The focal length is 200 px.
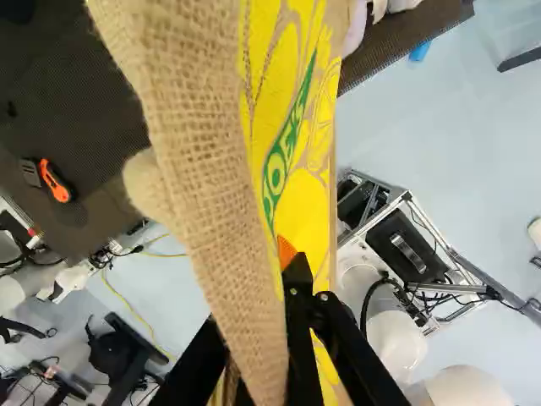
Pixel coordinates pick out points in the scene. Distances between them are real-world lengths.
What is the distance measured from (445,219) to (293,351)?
1421 mm

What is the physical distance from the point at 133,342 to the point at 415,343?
5.931 ft

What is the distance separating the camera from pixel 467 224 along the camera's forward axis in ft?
3.79

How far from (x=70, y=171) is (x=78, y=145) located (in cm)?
6.8

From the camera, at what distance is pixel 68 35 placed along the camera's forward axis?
0.35m

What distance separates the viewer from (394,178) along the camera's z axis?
1.07 metres

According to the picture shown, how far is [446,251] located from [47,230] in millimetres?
1126

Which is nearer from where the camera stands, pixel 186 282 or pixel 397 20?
pixel 397 20

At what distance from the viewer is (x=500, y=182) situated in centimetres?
106.7

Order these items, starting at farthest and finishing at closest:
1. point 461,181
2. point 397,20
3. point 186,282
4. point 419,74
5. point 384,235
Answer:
point 186,282
point 461,181
point 419,74
point 384,235
point 397,20

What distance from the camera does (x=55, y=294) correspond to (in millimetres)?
693

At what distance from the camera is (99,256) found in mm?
817

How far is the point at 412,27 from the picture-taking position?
13.84 inches

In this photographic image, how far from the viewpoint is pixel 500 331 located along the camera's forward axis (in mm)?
1370

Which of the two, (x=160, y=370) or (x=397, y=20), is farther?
(x=160, y=370)

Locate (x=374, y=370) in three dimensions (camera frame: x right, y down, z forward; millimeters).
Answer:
(42, 69, 86)

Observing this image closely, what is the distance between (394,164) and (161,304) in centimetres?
167.4

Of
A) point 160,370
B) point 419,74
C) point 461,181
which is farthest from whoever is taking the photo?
point 160,370

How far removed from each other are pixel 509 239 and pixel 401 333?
139.4cm

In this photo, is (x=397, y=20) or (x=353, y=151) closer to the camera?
(x=397, y=20)

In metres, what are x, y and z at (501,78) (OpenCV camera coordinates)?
(1.056, -0.629, 0.901)

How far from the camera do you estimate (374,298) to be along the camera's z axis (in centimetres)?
49.1

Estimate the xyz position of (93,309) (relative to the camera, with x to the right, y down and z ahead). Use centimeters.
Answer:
(-128.4, 67.9, 136.8)
